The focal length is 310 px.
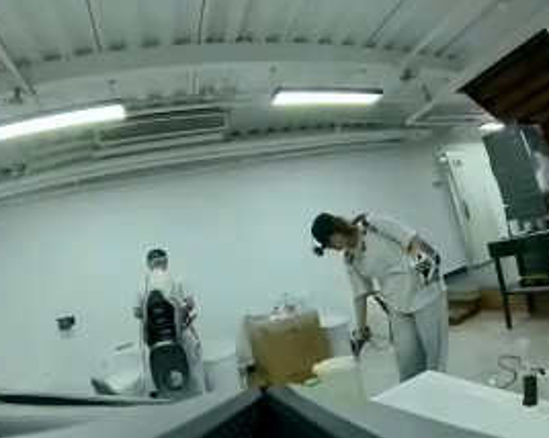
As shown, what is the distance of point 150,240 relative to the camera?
3446 millimetres

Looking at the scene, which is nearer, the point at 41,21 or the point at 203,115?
the point at 41,21

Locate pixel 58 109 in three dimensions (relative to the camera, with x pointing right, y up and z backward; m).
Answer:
(-1.615, 0.852, -2.001)

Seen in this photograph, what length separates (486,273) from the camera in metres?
4.327

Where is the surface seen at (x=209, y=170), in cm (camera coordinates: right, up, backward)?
(-80.8, 61.1, -383.6)

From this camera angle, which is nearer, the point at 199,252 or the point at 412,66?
the point at 412,66

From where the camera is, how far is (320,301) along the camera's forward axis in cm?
382.8

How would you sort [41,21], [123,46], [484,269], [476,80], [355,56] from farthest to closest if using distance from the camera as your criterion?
1. [484,269]
2. [476,80]
3. [355,56]
4. [123,46]
5. [41,21]

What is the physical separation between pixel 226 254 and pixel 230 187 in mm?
856

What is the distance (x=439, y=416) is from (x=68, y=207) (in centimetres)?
392.6

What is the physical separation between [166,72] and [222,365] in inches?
96.43

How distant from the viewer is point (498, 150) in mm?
3150

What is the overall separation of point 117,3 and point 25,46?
732mm

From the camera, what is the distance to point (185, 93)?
282.0cm

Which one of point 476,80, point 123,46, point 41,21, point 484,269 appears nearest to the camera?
point 41,21

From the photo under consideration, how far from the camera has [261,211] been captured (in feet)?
12.803

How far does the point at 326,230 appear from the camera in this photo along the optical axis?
6.118 ft

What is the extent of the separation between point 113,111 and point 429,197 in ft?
15.112

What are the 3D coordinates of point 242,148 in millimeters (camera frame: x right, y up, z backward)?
(-355, 799, -3450)

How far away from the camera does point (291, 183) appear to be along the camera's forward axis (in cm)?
411.4

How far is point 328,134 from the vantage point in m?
3.905

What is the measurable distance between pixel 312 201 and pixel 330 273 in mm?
985

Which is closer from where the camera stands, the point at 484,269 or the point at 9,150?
the point at 9,150
